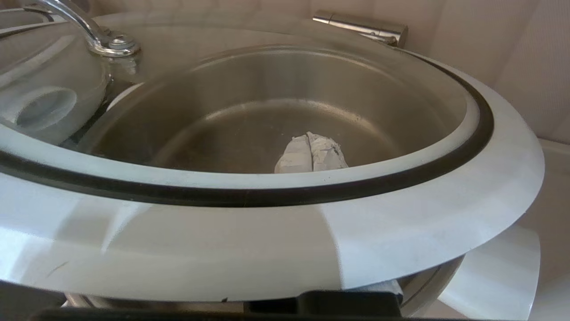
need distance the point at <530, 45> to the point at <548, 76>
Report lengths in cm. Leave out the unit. 3.9
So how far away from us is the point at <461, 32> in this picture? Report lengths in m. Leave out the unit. 0.292
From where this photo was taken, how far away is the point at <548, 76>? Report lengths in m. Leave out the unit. 0.279
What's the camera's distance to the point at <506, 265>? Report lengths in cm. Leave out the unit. 17.0
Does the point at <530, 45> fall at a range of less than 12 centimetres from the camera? no
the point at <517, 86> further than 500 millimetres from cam no
